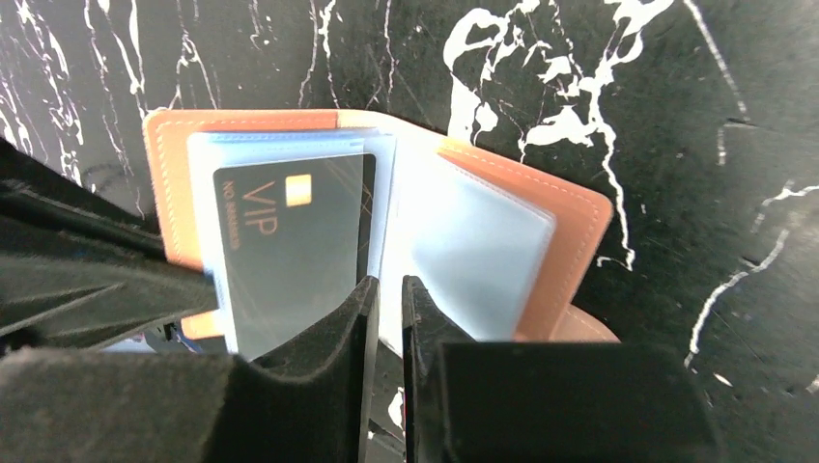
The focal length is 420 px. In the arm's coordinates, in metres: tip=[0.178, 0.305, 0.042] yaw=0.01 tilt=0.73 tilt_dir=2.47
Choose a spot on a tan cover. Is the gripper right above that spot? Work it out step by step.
Tan cover: pixel (552, 320)
Spot straight below the gripper: (414, 265)
Offset right in the image ≈ 0.054 m
Offset up in the image ≈ -0.006 m
Image right, in the arm's axes = (cos(yaw), sin(yaw)) = (cos(0.01), sin(0.01)) = (1.000, 0.010)
Image up, in the arm's axes = (-sin(yaw), cos(yaw)) = (-0.010, 1.000)
Move = offset right × image right + offset up × image up = 0.054 × (1.000, 0.010) + (-0.006) × (-0.010, 1.000) = (0.054, -0.005) m
New position = tip + move = (0.178, 0.305) + (0.054, -0.005) = (0.232, 0.300) m
Length of the move = √(0.054² + (-0.005)²) = 0.054 m
Lined up (within 0.02 m)? 0.054 ≥ 0.02, so no
